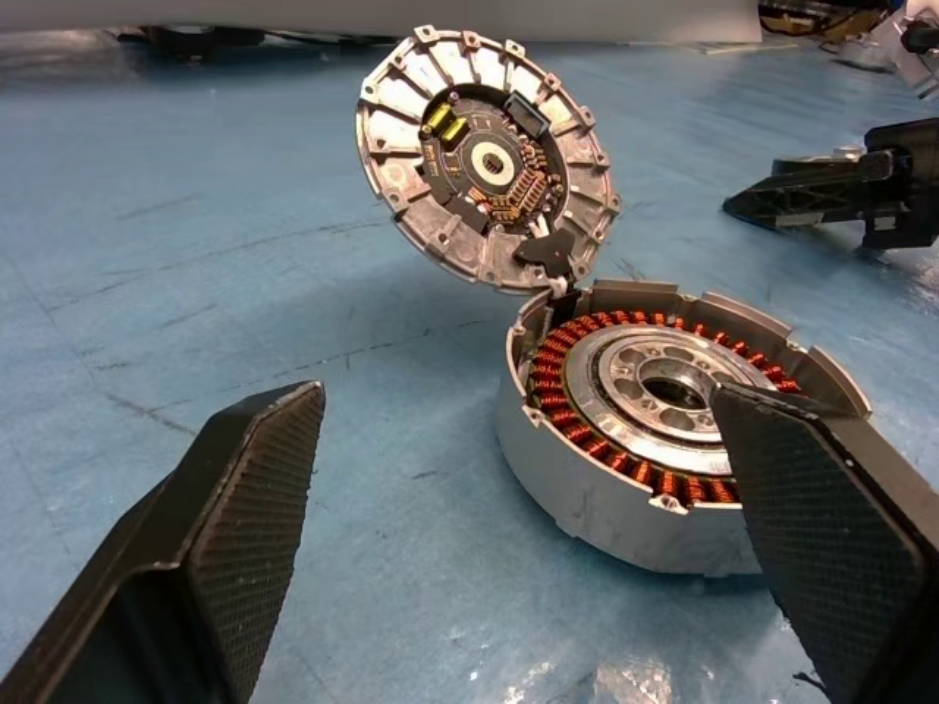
[INFO] lens-to-lid at 487,165 distance (m): 0.181
[INFO] the lid at 487,165 - width (m): 0.088
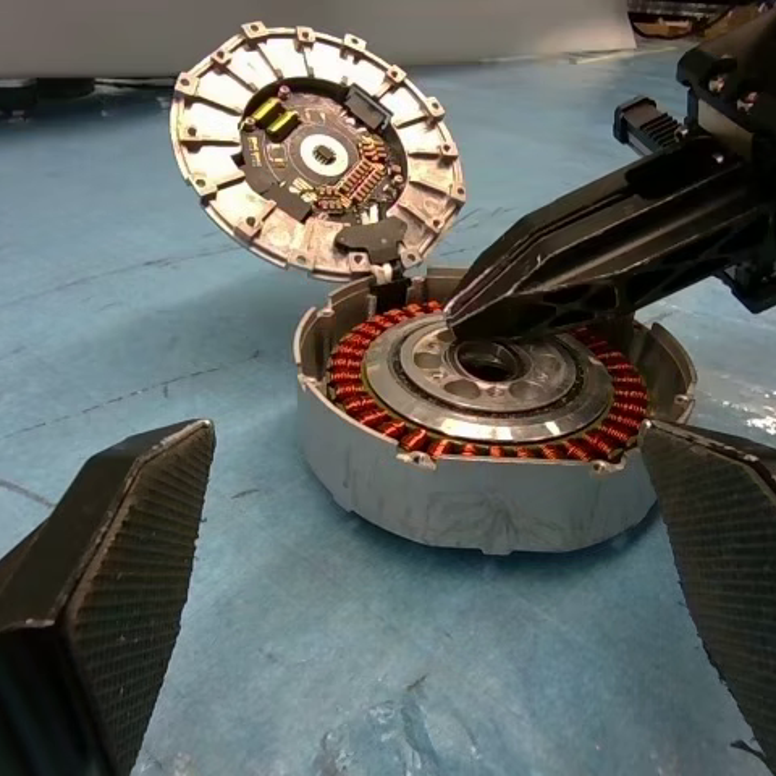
[INFO] lens-to-round shallow silver motor housing at 492,505 distance (m): 0.120
